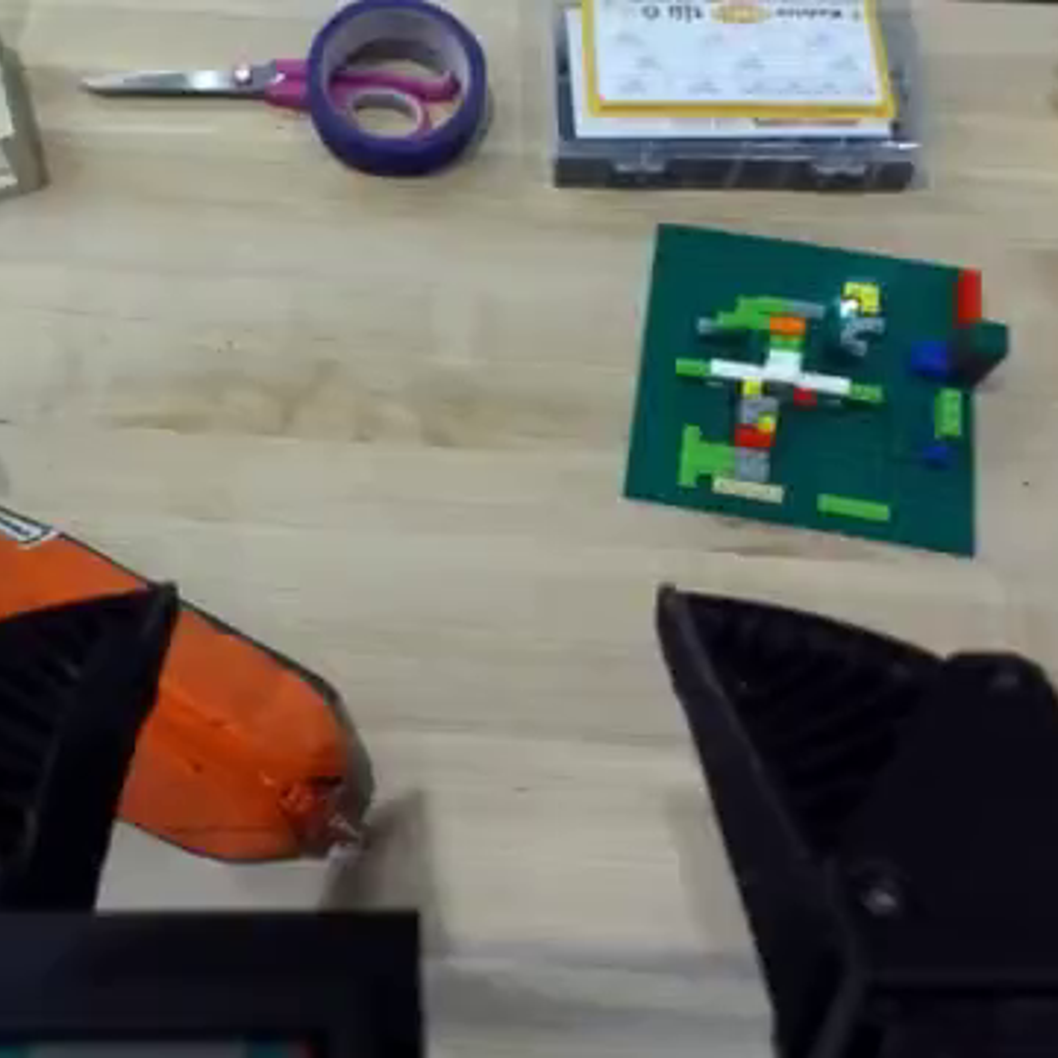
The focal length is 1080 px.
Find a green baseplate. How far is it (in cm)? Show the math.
Position in the image: (847, 451)
Edges: (642, 365), (973, 412)
Size in pixels = √((973 - 642)² + (412 - 365)²) = 334 px
Physical size ≈ 15.5 cm
Distance = focal length · physical size / size in pixels = 1080 · 15.5 / 334 = 50.1 cm
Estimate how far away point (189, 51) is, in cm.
62.3
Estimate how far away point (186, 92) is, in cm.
60.6
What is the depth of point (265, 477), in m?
0.513
